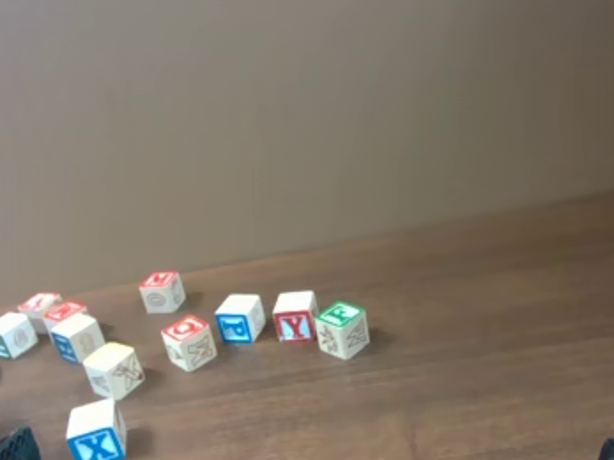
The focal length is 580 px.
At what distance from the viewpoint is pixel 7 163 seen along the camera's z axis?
582mm

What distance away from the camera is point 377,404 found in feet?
1.249

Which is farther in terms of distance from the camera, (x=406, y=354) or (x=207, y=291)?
(x=207, y=291)

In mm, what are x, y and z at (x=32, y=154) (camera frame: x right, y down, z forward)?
(-274, -75, 581)

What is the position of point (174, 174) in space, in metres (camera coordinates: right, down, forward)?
(-0.136, -0.057, 0.596)

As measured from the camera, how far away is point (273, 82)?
0.567 meters

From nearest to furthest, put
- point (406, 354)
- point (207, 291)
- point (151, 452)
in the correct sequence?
point (151, 452)
point (406, 354)
point (207, 291)

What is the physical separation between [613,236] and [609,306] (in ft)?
0.425

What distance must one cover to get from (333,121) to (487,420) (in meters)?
0.339

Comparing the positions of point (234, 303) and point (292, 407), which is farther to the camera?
point (234, 303)

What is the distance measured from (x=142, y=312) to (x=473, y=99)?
15.53 inches

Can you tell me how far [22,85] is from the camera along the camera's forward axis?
555mm

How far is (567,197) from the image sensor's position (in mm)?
632

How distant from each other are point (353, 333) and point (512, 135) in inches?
12.02

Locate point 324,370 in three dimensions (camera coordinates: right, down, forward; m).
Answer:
(0.014, 0.105, 0.424)

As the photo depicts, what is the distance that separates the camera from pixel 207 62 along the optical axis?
21.94 inches

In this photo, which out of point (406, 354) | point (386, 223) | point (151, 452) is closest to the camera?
point (151, 452)

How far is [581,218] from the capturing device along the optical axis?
58.0cm

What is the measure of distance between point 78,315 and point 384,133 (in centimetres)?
34.4

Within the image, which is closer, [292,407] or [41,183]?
[292,407]

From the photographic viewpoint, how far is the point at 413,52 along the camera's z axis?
56.5cm

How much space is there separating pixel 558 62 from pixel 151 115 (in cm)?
40.9

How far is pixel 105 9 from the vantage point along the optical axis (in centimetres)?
53.4
